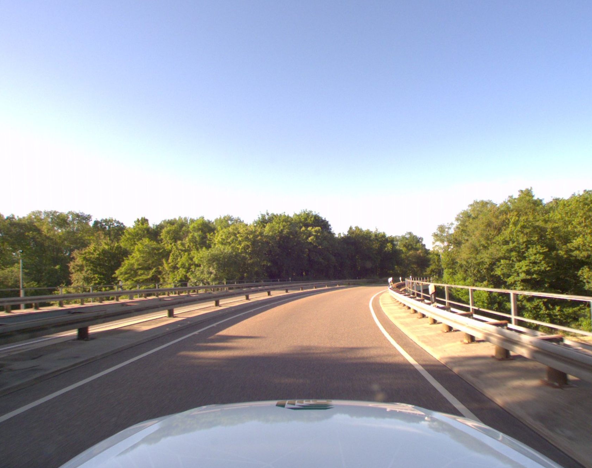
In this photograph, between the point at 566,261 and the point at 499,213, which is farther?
the point at 499,213

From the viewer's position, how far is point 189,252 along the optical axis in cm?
4938

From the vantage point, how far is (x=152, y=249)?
51.3m

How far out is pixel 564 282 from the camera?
1760 inches

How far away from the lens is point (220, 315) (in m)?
12.3

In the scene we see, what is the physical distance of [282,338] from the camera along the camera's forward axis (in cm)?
810

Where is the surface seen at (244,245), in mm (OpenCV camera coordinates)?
(-6496, 1539, 43611)

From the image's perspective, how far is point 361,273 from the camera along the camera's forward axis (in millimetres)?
74597

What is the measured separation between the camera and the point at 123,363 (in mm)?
5634

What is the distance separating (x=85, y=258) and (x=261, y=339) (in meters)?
58.5

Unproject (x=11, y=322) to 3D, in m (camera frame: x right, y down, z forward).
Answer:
(-5.11, 1.57, 6.07)

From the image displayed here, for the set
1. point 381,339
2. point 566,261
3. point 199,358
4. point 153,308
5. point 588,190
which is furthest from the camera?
point 588,190

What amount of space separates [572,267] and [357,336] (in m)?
46.3

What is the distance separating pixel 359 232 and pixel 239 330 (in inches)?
2579

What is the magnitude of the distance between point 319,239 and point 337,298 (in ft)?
129

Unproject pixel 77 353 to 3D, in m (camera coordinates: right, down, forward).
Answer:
(-4.02, 2.16, 6.14)

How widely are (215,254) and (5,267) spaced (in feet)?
225

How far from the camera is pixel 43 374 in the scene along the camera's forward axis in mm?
4762

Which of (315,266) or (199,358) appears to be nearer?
(199,358)

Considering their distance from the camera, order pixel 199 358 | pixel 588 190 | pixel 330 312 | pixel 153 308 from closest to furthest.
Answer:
pixel 199 358 < pixel 153 308 < pixel 330 312 < pixel 588 190

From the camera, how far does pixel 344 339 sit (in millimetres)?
7988

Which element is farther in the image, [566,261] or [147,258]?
[147,258]

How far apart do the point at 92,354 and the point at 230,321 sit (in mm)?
5160
